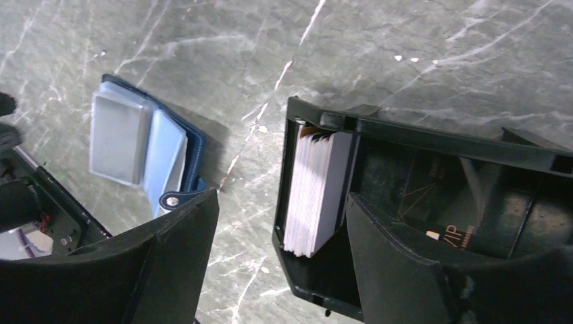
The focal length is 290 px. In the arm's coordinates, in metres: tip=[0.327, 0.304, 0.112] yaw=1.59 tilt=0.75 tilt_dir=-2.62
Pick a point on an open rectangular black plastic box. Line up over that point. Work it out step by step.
Open rectangular black plastic box: at (432, 138)
Going straight down, the gripper lands at: (310, 176)
Offset right in the image ≈ 0.068 m
Offset up in the image ≈ 0.032 m
Image right, in the arm's axes = (cos(yaw), sin(yaw)) = (cos(1.59), sin(1.59)) = (-0.019, 1.000)
Image up, in the arm's axes = (-sin(yaw), cos(yaw)) = (-1.000, -0.019)
Move = offset right × image right + offset up × image up = 0.068 × (-0.019, 1.000) + 0.032 × (-1.000, -0.019) = (-0.033, 0.067) m
Target = tip + move = (0.327, 0.304) + (-0.033, 0.067) = (0.294, 0.371) m
Distance to move = √((-0.033)² + 0.067²) = 0.075 m
Lined up to begin with (within 0.02 m)? 0.075 ≥ 0.02, so no
